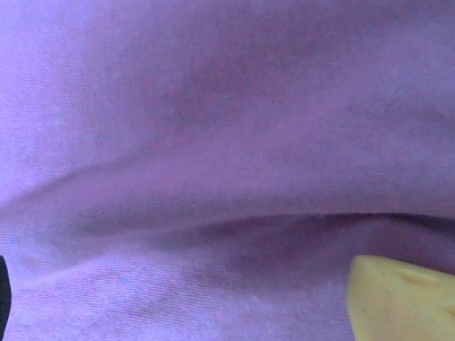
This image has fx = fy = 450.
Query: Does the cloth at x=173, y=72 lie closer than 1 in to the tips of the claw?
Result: no
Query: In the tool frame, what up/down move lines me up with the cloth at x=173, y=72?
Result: up by 1.1 in
